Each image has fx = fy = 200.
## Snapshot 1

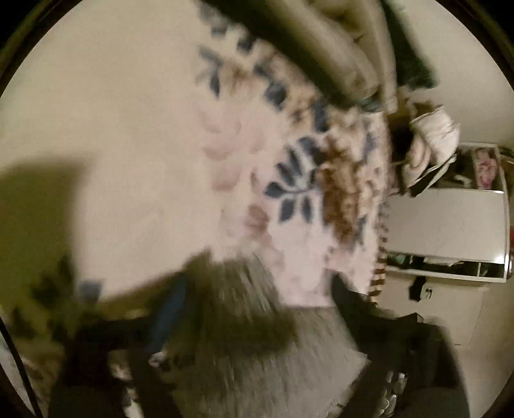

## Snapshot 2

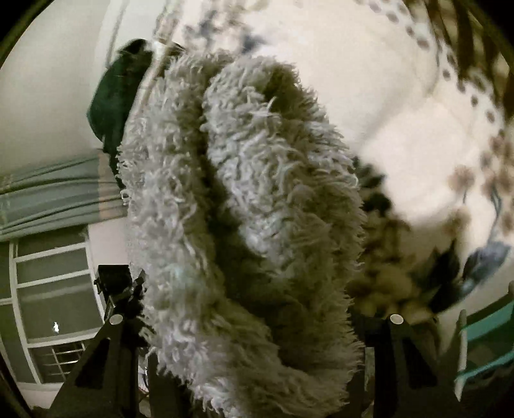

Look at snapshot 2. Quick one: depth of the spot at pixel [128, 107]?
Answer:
82.7 centimetres
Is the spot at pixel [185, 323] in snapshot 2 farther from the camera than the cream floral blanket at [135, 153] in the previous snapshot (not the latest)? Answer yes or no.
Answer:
no
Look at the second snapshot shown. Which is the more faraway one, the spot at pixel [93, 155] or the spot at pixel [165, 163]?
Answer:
the spot at pixel [93, 155]
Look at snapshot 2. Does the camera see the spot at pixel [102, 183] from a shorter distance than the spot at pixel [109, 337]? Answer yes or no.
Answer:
no
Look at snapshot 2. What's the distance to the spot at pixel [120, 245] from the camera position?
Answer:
141.0 centimetres
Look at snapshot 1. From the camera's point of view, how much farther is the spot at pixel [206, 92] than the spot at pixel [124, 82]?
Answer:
4.0 centimetres
